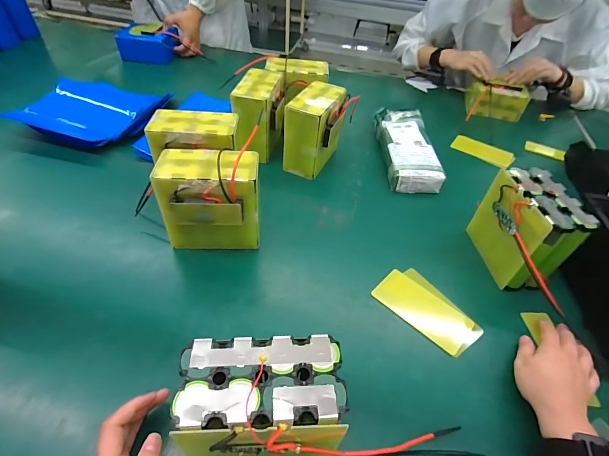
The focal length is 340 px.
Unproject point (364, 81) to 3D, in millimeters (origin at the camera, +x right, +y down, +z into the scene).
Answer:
(193, -474, 1085)

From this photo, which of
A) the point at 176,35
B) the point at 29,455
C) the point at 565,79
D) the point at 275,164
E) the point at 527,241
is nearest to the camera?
the point at 29,455

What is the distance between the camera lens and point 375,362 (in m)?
0.438

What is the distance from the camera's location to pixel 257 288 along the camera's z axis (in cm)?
51.9

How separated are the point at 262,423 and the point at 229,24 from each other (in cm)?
132.1

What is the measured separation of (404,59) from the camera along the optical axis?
111.7 centimetres

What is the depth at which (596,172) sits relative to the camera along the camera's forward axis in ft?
2.352

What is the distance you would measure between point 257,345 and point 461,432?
0.268 meters

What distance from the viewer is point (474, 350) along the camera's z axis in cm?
45.3

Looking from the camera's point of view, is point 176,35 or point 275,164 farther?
point 176,35

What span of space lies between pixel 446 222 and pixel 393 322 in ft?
0.826

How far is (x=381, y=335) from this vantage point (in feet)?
1.524

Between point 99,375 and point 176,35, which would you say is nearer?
point 99,375

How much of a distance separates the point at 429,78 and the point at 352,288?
965 millimetres

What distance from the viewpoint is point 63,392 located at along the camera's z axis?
15.48 inches

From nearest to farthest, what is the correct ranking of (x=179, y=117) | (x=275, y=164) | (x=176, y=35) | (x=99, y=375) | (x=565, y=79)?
(x=99, y=375) → (x=179, y=117) → (x=275, y=164) → (x=565, y=79) → (x=176, y=35)

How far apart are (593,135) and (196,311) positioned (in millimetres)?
1097

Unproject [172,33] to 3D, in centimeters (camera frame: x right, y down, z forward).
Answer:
(-42.3, -62.4, 107.2)

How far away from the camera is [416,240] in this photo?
600 millimetres

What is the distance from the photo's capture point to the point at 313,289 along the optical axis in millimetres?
521

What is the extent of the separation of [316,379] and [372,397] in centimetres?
16.7

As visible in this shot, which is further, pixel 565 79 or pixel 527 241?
pixel 565 79

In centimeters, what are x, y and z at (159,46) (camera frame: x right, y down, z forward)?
(-45.7, -57.4, 105.8)
